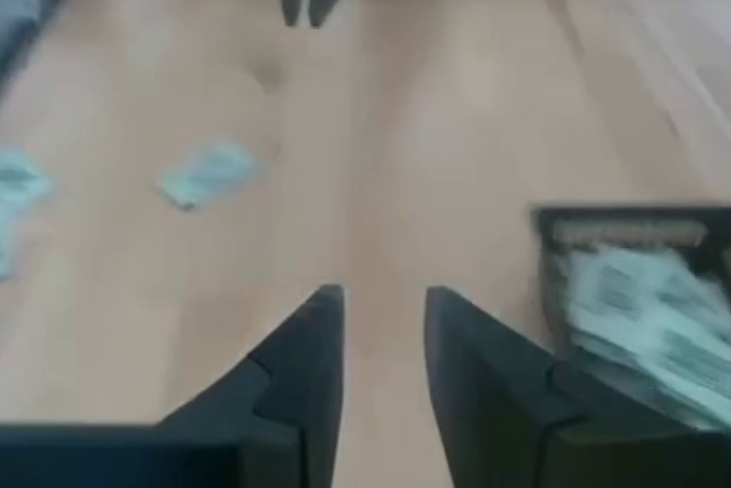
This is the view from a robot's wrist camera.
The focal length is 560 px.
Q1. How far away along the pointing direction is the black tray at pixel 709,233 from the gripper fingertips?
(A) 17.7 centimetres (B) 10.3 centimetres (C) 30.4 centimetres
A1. A

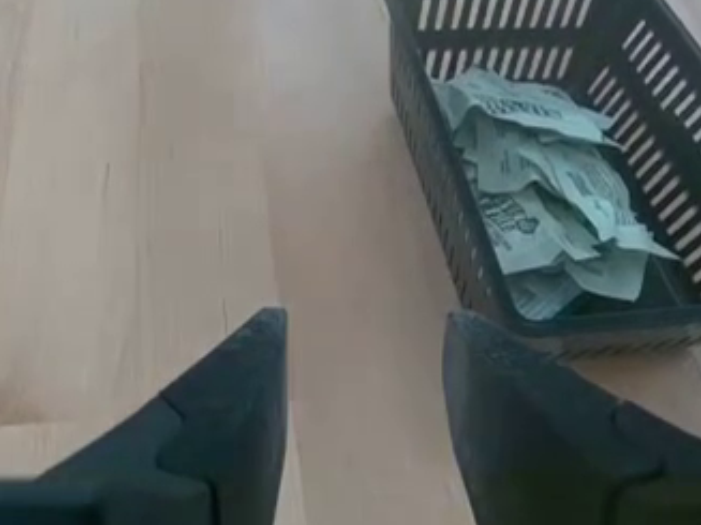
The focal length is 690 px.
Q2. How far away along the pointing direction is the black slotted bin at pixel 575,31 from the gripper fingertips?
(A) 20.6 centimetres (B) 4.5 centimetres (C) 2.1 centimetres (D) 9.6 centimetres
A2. A

